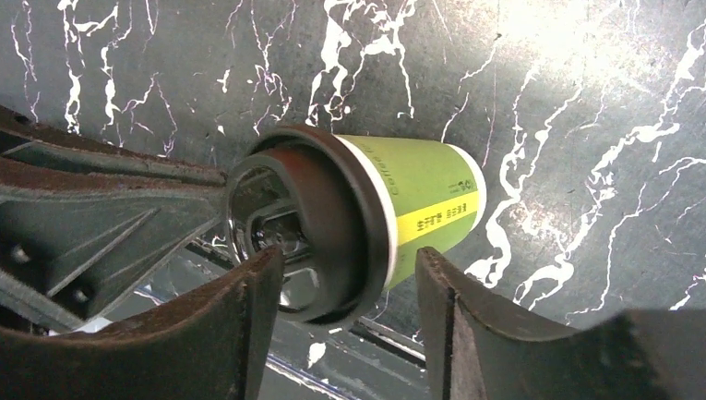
Order point (508, 274) and the takeout coffee located at (423, 204) by distance to the camera: which is closest?
takeout coffee located at (423, 204)
How far does point (106, 147) lie from the point of view of this shot (millimetres)? Leave out the unit.
173
For my depth test, please say which of point (329, 10) and point (185, 393) is the farther object.
point (329, 10)
How much more remote from the camera is point (298, 314) than point (185, 365) (millimetres)? Leave out the unit.
88
